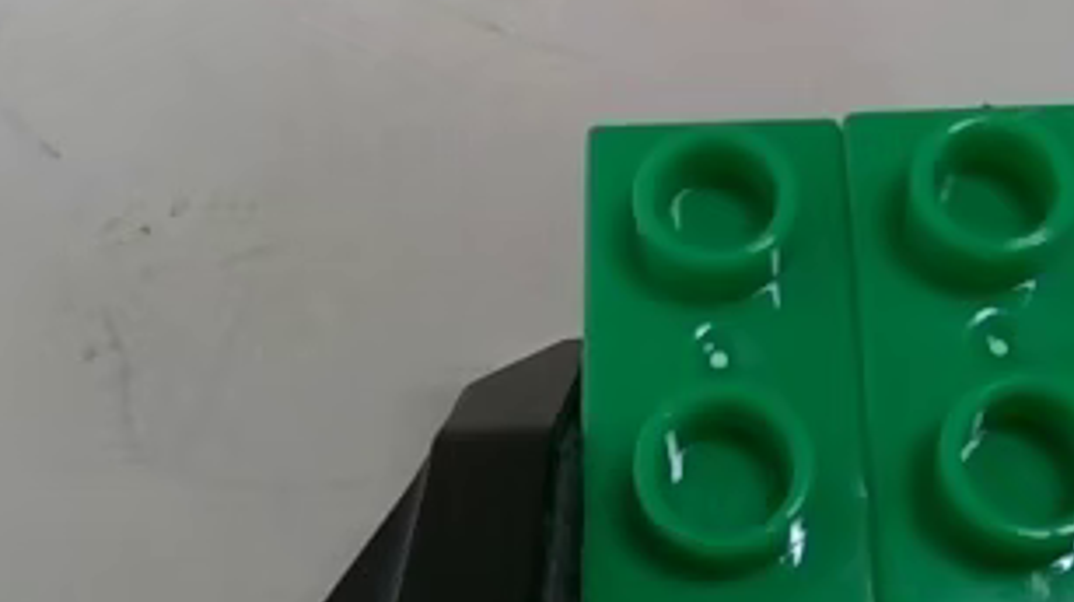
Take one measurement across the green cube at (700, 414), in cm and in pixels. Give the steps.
Actual size ≈ 1.6 cm
Edge pixels: (581, 418), (857, 410)
Size in the image = sqrt((857 - 581)^2 + (418 - 410)^2) = 276 px
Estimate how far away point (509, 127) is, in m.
0.126
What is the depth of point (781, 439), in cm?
7.5
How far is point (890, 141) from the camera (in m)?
0.085
